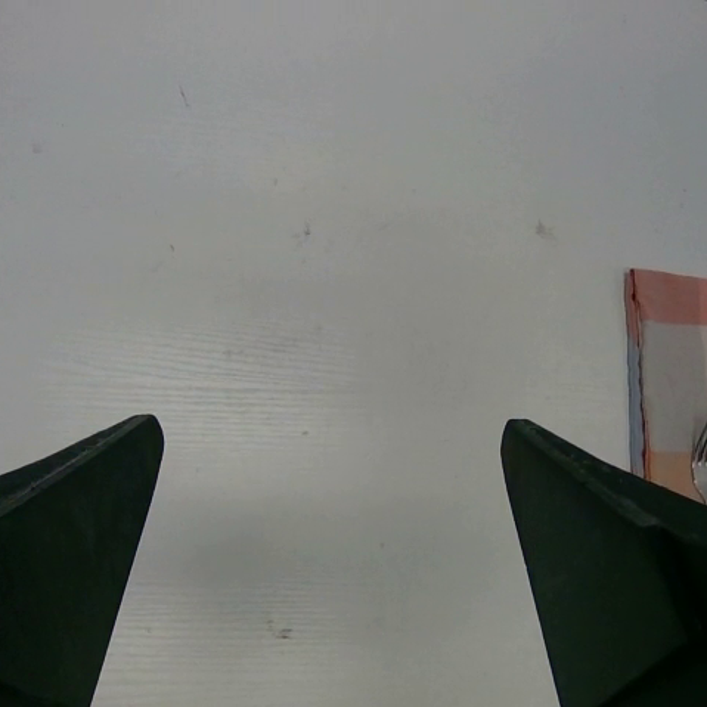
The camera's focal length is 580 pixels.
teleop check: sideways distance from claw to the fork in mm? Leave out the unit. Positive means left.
-285
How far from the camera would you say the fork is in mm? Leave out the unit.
454
